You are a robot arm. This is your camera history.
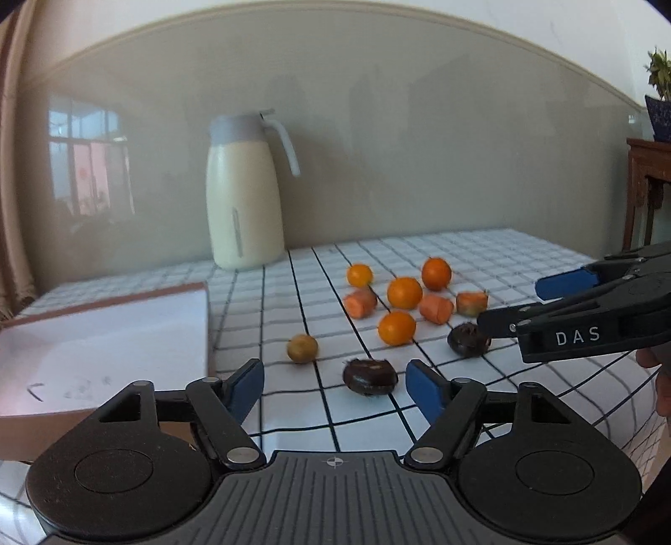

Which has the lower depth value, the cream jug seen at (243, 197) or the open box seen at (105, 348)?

the open box

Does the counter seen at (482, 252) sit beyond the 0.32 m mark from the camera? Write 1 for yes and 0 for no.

1

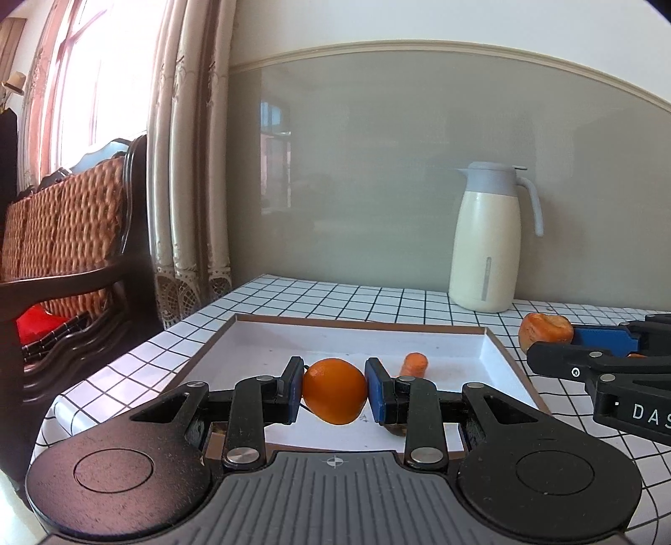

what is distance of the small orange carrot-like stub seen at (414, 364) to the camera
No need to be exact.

about 0.33 m

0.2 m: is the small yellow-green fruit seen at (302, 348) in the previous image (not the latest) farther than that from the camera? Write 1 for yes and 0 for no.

1

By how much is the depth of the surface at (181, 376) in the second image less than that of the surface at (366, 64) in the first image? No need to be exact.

0.28 m

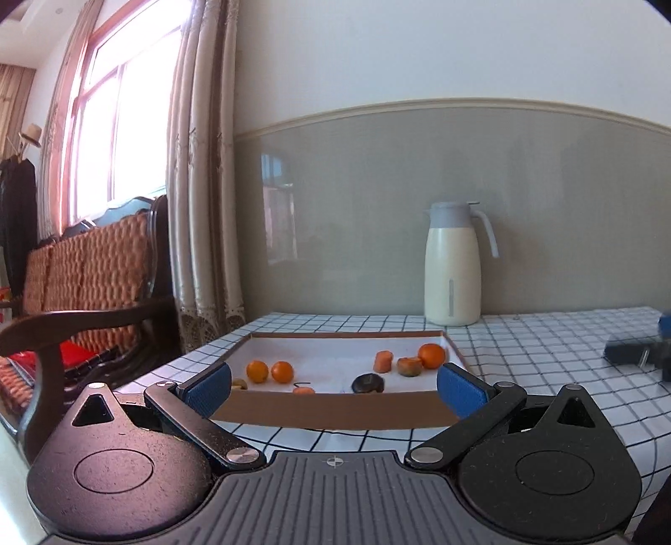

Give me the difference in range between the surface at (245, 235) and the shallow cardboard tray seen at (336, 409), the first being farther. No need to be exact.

about 0.60 m

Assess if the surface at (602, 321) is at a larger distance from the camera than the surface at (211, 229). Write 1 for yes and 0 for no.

0

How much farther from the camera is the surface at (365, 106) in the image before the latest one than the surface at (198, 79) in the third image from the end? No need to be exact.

0.11 m

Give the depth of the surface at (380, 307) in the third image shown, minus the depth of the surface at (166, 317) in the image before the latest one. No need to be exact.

0.12 m

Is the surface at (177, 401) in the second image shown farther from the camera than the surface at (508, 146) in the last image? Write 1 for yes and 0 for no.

0

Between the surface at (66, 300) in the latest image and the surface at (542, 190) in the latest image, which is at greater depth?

the surface at (66, 300) in the latest image

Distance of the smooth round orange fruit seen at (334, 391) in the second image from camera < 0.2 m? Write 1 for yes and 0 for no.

1

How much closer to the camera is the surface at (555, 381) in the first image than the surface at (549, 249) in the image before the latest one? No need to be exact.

0.36 m

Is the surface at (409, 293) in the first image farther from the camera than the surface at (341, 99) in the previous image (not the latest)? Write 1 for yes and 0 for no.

0

